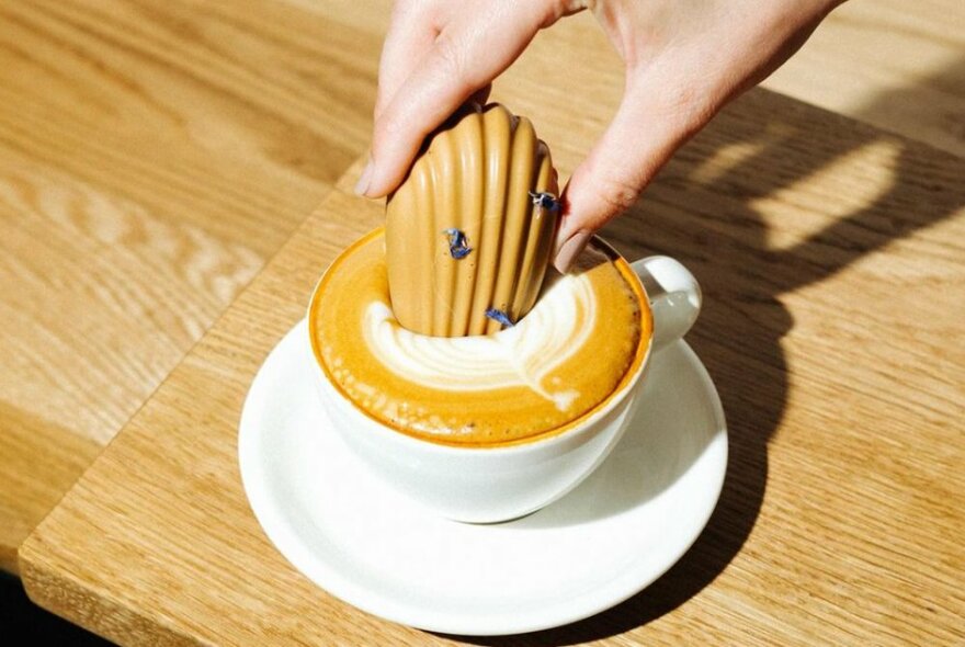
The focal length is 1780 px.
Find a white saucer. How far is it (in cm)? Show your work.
Position in the image: (498, 555)
Edge pixels: (251, 506), (712, 509)
Size in the image = √((712 − 251)² + (509 − 506)²) = 461 px
Real size ≈ 14.4 cm
Distance = focal length × real size ÷ size in the image = 1780 × 14.4 ÷ 461 = 55.6 cm
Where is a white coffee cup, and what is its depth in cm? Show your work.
Position in the image: (525, 461)
Edge pixels: (394, 487), (696, 316)
Size in the image = √((696 − 394)² + (487 − 316)²) = 347 px
Real size ≈ 10.2 cm
Distance = focal length × real size ÷ size in the image = 1780 × 10.2 ÷ 347 = 52.3 cm
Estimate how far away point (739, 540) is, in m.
0.573
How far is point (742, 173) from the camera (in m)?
0.707
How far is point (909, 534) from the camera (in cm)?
57.7
